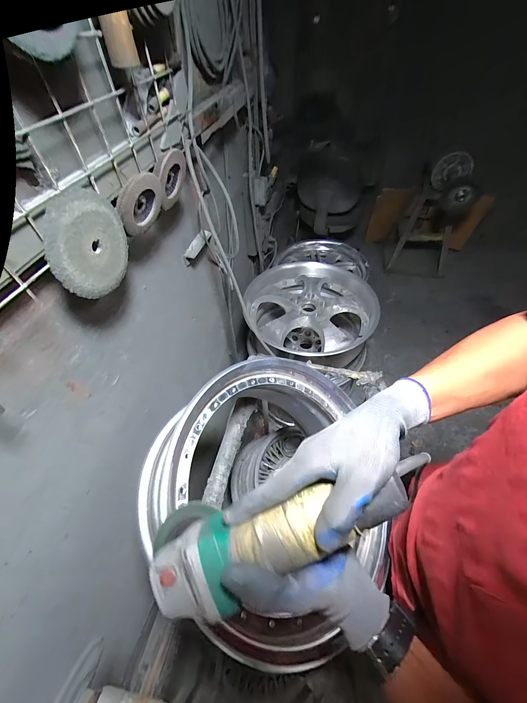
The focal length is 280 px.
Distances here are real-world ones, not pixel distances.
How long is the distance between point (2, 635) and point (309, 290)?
108.5cm

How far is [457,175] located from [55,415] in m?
1.970

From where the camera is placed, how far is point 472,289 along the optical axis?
69.03 inches

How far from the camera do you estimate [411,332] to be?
173.0 cm

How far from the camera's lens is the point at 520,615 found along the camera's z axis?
0.178 metres

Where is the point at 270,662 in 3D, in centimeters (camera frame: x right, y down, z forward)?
(0.8, 37.1, 33.4)

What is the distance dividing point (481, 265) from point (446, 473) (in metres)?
1.916

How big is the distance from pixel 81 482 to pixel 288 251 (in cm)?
130.1

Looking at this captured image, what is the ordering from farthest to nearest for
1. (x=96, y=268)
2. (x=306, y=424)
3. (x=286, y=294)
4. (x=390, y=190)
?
(x=390, y=190)
(x=286, y=294)
(x=306, y=424)
(x=96, y=268)

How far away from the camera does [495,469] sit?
241 millimetres

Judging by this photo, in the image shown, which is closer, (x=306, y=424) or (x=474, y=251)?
(x=306, y=424)

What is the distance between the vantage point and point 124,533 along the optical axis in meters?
0.720

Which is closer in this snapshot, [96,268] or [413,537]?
[413,537]

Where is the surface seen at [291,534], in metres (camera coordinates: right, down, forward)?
(0.025, 0.162, 0.248)

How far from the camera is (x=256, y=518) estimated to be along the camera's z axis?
260mm

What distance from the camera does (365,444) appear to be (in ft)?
0.833

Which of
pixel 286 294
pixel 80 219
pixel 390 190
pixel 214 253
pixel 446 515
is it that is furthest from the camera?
pixel 390 190

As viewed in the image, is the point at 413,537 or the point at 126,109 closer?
the point at 413,537

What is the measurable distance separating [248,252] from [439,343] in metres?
1.312

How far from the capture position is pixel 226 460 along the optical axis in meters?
0.603

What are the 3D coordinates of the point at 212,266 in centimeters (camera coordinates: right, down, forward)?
(-15.5, -25.6, 84.4)

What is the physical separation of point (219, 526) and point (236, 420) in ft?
1.284

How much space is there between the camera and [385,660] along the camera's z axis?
0.228m
